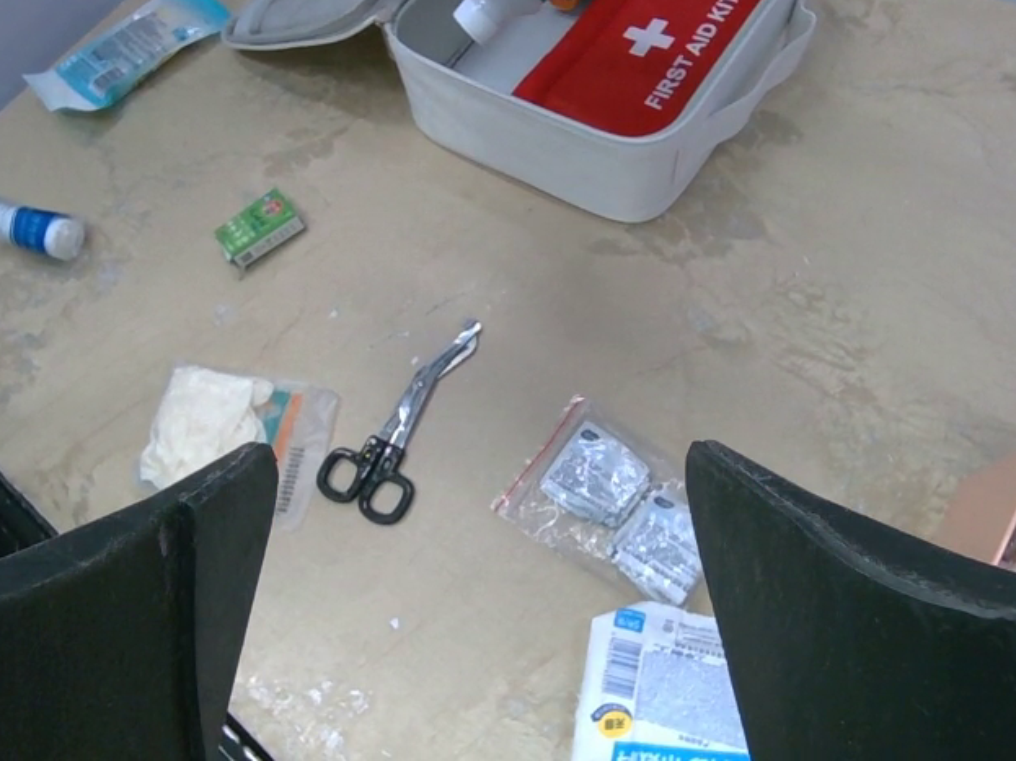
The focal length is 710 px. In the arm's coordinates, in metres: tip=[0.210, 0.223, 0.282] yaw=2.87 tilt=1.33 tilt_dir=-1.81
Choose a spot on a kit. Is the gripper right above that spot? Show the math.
Kit: pixel (592, 105)
Going straight down, the gripper lands at: (567, 612)
Offset right in the image ≈ 0.037 m
Offset up in the image ≈ 0.332 m
Image right, in the arm's axes = (cos(yaw), sin(yaw)) = (cos(2.87), sin(2.87)) = (-0.963, 0.268)
Image up, in the arm's axes = (-sin(yaw), cos(yaw)) = (-0.268, -0.963)
Move = offset right × image right + offset up × image up = 0.037 × (-0.963, 0.268) + 0.332 × (-0.268, -0.963) = (-0.125, -0.310) m
New position = tip + move = (0.210, 0.223) + (-0.125, -0.310) = (0.085, -0.087) m
Length of the move = √((-0.125)² + (-0.310)²) = 0.334 m
Lined up (within 0.02 m)? 0.334 ≥ 0.02, so no
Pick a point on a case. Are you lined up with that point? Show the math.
Case: pixel (620, 175)
Going straight down, the gripper lands at: (567, 612)
Offset right in the image ≈ 0.050 m
Offset up in the image ≈ 0.249 m
Image right, in the arm's axes = (cos(yaw), sin(yaw)) = (cos(2.87), sin(2.87)) = (-0.963, 0.268)
Image up, in the arm's axes = (-sin(yaw), cos(yaw)) = (-0.268, -0.963)
Move = offset right × image right + offset up × image up = 0.050 × (-0.963, 0.268) + 0.249 × (-0.268, -0.963) = (-0.115, -0.226) m
New position = tip + move = (0.210, 0.223) + (-0.115, -0.226) = (0.095, -0.003) m
Length of the move = √((-0.115)² + (-0.226)²) = 0.254 m
Lined up (within 0.02 m)? 0.254 ≥ 0.02, so no
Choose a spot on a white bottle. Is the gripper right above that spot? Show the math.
White bottle: pixel (491, 12)
Going straight down, the gripper lands at: (567, 612)
Offset right in the image ≈ -0.024 m
Offset up in the image ≈ 0.365 m
Image right, in the arm's axes = (cos(yaw), sin(yaw)) = (cos(2.87), sin(2.87)) = (-0.963, 0.268)
Image up, in the arm's axes = (-sin(yaw), cos(yaw)) = (-0.268, -0.963)
Move = offset right × image right + offset up × image up = -0.024 × (-0.963, 0.268) + 0.365 × (-0.268, -0.963) = (-0.075, -0.358) m
New position = tip + move = (0.210, 0.223) + (-0.075, -0.358) = (0.135, -0.135) m
Length of the move = √((-0.075)² + (-0.358)²) = 0.366 m
Lined up (within 0.02 m)? 0.366 ≥ 0.02, so no
